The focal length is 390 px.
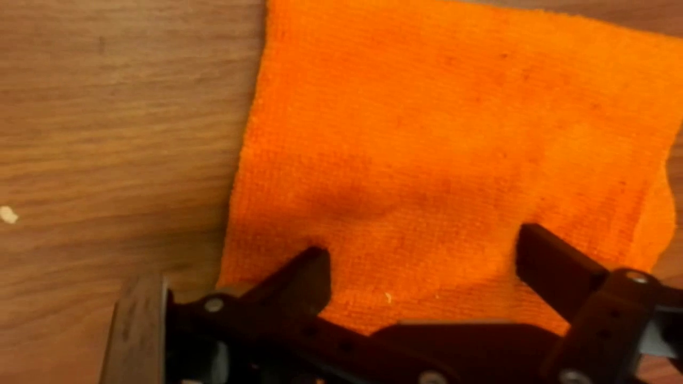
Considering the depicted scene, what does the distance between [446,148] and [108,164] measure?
122mm

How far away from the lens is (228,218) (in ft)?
0.475

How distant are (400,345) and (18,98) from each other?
0.142 metres

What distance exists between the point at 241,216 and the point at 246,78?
0.164 ft

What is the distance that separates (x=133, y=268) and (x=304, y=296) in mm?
70

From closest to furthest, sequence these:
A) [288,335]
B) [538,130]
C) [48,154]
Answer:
[288,335]
[48,154]
[538,130]

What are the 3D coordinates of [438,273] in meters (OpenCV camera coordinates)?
(0.037, 0.031, 0.153)

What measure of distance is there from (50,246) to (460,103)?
15.7 cm

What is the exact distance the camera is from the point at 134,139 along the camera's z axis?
0.451ft

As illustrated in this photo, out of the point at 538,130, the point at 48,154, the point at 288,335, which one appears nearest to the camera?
the point at 288,335

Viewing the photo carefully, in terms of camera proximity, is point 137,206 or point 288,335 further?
point 137,206

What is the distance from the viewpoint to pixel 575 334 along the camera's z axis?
8.3cm

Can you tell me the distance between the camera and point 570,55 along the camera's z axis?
0.150 metres

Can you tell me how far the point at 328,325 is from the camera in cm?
8.8

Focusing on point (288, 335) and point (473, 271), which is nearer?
point (288, 335)

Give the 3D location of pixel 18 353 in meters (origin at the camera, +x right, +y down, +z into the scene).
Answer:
(-0.118, 0.058, 0.143)

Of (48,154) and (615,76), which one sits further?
(615,76)

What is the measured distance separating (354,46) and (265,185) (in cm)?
5.9

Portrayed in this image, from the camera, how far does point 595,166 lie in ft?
0.526

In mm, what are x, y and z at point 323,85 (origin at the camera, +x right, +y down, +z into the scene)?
(-7, -39, 141)

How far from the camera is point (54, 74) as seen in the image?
12.9 cm

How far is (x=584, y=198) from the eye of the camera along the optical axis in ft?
0.530

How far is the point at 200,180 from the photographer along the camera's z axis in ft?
0.473
